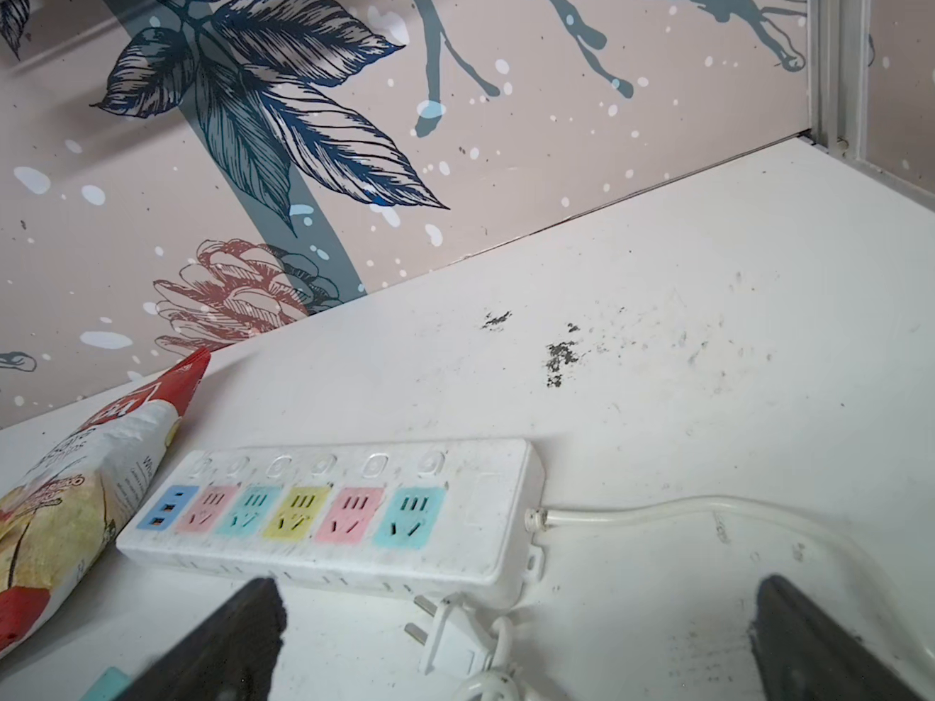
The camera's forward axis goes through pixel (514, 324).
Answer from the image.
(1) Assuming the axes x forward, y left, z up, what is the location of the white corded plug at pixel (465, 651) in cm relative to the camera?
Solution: (20.3, 2.2, -13.0)
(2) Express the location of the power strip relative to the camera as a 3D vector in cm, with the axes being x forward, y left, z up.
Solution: (26.5, 7.9, -10.0)
